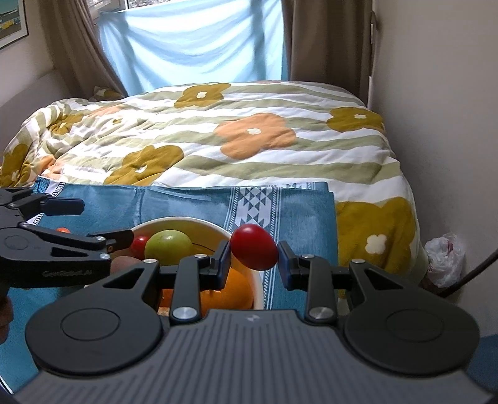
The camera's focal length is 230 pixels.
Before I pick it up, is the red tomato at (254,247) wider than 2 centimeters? Yes
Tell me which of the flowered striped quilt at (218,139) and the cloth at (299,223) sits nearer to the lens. cloth
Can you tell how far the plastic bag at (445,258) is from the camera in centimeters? 46.0
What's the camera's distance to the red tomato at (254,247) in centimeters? 13.0
